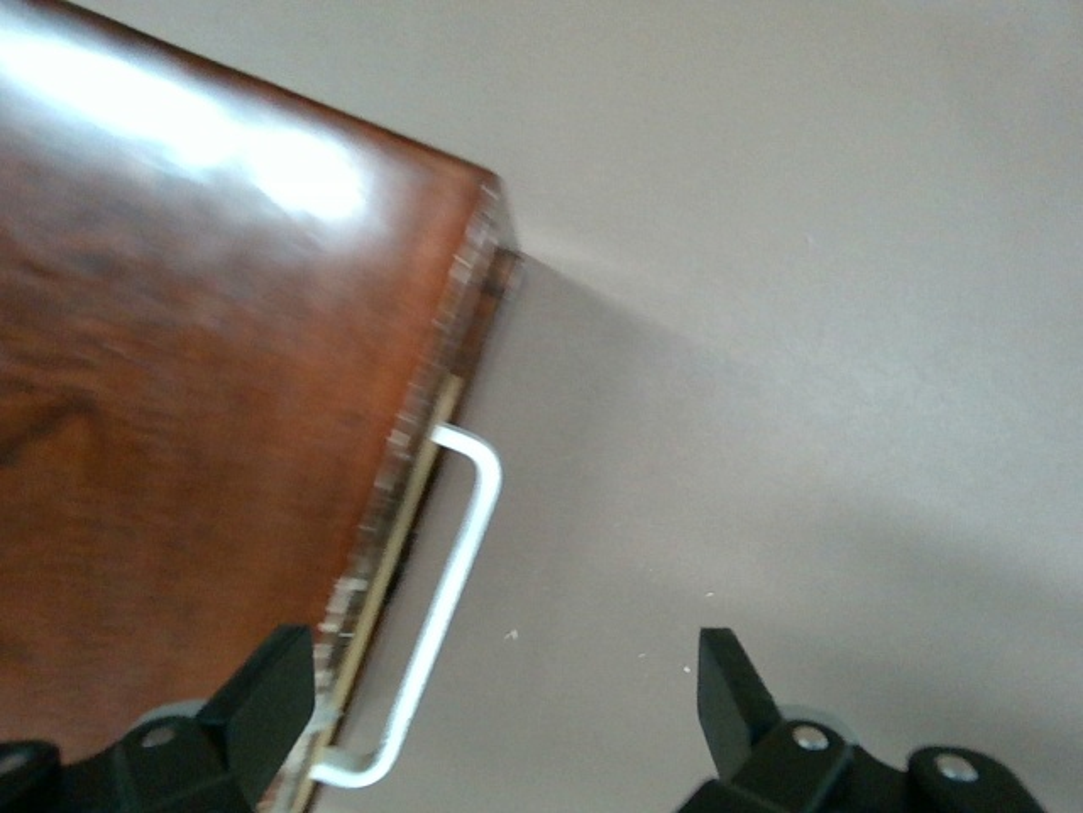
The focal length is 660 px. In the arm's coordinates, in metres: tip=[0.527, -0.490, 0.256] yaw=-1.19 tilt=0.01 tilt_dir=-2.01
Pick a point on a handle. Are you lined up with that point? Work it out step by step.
Handle: at (340, 769)
Where the gripper would land: (527, 469)
Error right in the picture ~ -0.081 m
Error up in the picture ~ -0.102 m
Picture right, in the arm's axes = (cos(yaw), sin(yaw)) = (cos(-1.19), sin(-1.19)) = (0.372, -0.928)
Picture up, in the arm's axes = (-sin(yaw), cos(yaw)) = (0.928, 0.372)
Move = error right * picture right + error up * picture up = -0.081 * (0.372, -0.928) + (-0.102) * (0.928, 0.372) = (-0.125, 0.037) m
Target = tip + move = (0.527, -0.490) + (-0.125, 0.037) = (0.402, -0.453) m
Length of the move = sqrt((-0.125)**2 + 0.037**2) = 0.130 m
Lined up (within 0.02 m)? 0.130 >= 0.02, so no
